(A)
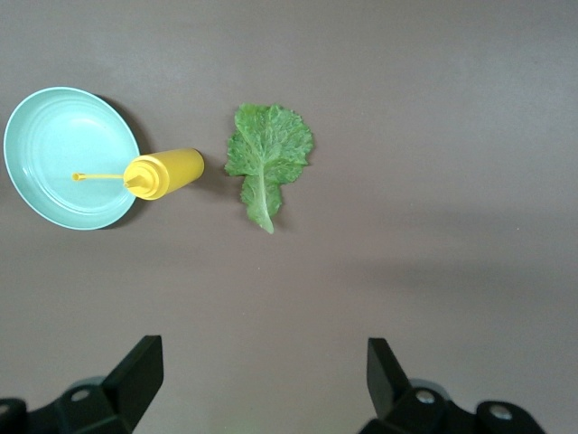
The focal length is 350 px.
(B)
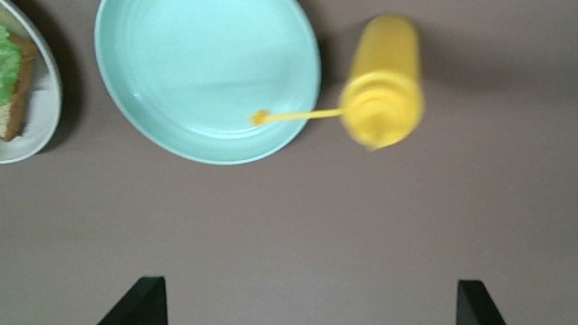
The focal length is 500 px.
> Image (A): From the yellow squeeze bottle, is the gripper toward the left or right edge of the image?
right
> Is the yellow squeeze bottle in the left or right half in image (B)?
right
